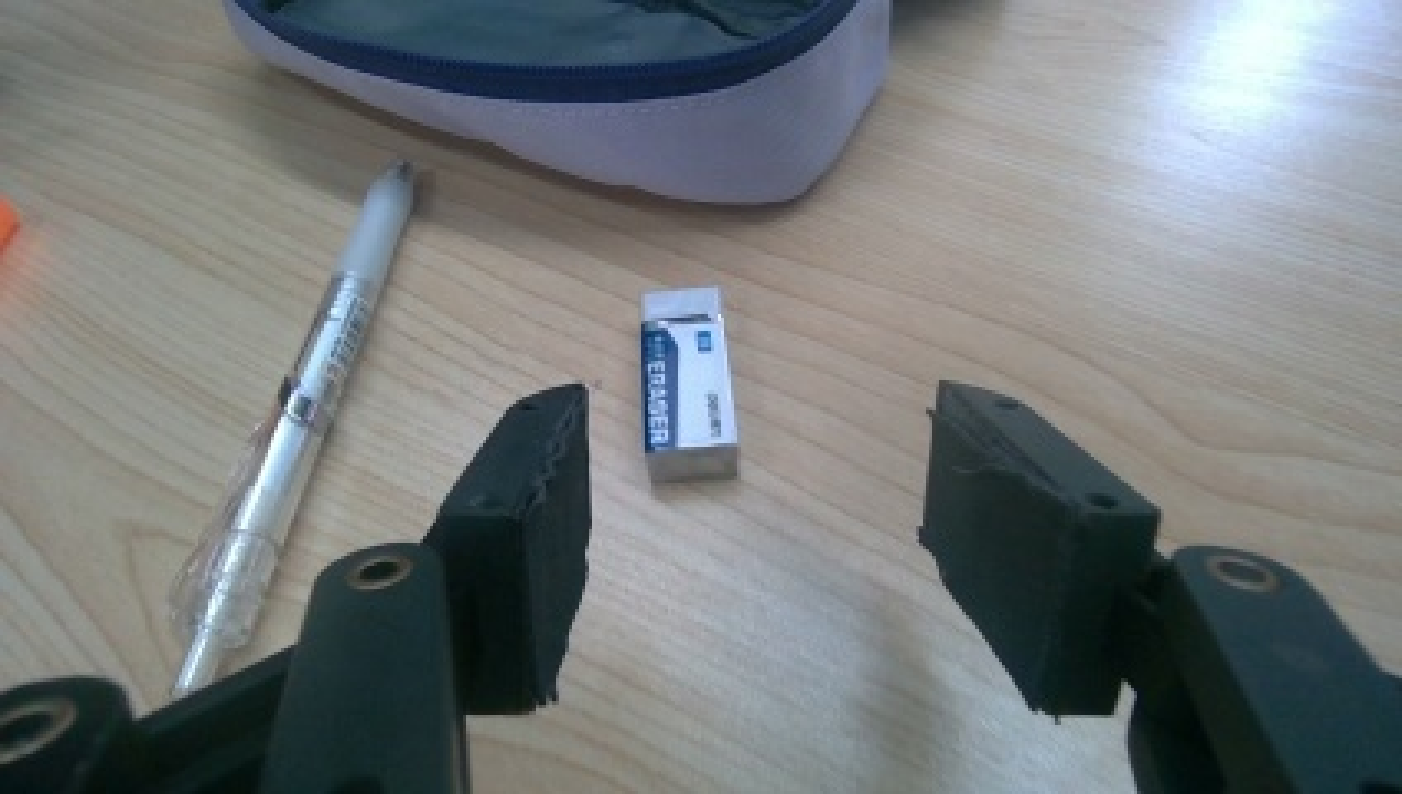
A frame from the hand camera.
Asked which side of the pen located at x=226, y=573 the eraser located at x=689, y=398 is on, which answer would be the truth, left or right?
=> right
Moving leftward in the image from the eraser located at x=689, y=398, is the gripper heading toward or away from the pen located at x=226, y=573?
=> toward
